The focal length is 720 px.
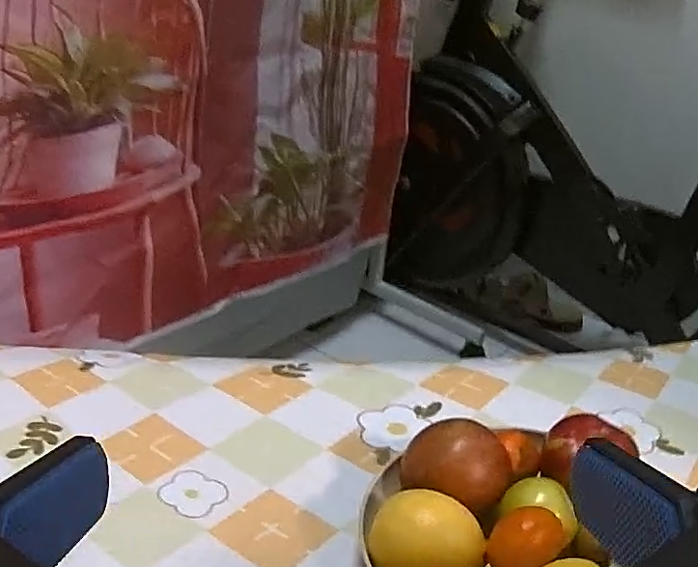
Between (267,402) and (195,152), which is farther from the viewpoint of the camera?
(195,152)

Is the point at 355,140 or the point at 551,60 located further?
the point at 551,60

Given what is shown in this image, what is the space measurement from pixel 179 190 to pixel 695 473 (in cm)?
80.5

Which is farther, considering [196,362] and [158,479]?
[196,362]

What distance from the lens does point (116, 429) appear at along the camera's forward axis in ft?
1.57

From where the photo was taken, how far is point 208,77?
1.00 metres

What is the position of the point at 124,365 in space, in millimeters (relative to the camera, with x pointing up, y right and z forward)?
(-65, -178, 552)

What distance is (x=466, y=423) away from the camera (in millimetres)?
419

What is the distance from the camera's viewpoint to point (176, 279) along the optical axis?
1102 mm

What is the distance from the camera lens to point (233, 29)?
100.0 centimetres

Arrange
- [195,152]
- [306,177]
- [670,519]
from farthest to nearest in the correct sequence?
1. [306,177]
2. [195,152]
3. [670,519]

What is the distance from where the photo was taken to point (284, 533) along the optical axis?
16.21 inches

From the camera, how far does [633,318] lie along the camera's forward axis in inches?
52.43

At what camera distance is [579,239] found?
1.35 meters

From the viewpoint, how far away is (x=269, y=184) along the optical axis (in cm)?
119.1

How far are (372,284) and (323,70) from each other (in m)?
0.53

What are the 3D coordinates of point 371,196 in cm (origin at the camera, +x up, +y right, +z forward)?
(17.1, 4.4, 141.6)

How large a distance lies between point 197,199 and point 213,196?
0.03 meters

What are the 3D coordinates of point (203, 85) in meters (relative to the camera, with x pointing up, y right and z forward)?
(0.285, -0.210, 1.002)

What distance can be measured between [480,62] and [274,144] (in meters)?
0.49

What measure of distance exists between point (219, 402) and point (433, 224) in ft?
3.53

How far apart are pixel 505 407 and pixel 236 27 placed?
715 mm

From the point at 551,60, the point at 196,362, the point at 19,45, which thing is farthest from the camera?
the point at 551,60
